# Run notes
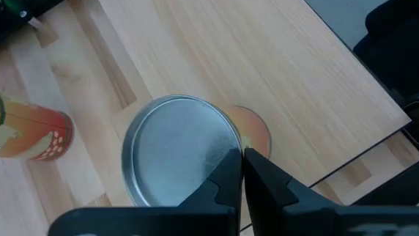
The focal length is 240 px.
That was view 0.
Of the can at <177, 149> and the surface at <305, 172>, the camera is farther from the surface at <305, 172>.
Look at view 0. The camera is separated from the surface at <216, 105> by 0.239m.
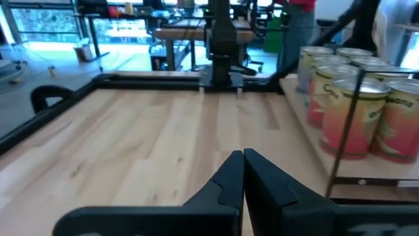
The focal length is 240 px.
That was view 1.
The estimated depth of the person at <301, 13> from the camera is 1.775m.
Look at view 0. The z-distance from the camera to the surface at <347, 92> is 0.218m.
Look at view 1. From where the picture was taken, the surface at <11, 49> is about 4.009m away.
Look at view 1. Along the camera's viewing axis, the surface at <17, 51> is 4.017m out.
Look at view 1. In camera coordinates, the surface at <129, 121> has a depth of 0.520m.
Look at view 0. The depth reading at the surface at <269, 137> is 0.218m.
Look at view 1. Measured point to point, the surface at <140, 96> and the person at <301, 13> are 1.616m apart.
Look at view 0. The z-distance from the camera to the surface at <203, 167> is 0.122m.
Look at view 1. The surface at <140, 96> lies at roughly 0.646m from the camera.
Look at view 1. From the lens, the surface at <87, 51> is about 3.847m away.
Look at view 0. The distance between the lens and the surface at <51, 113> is 0.290m.
